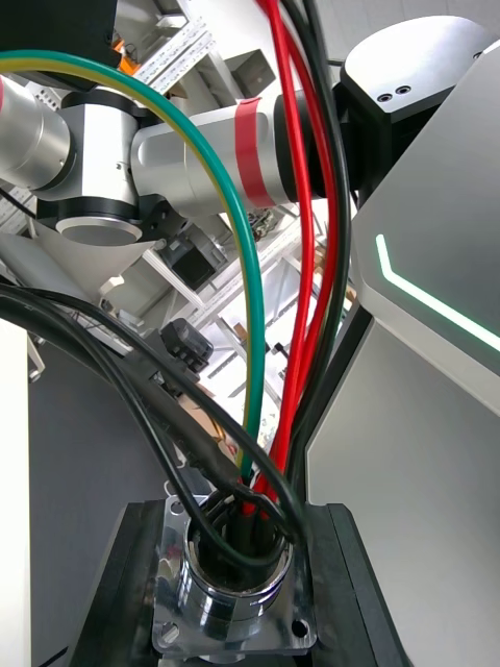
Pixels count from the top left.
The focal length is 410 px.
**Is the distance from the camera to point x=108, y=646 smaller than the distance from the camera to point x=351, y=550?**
yep

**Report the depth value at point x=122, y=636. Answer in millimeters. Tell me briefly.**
About 80 millimetres from the camera.

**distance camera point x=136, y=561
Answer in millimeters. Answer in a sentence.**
It's 95 millimetres away.

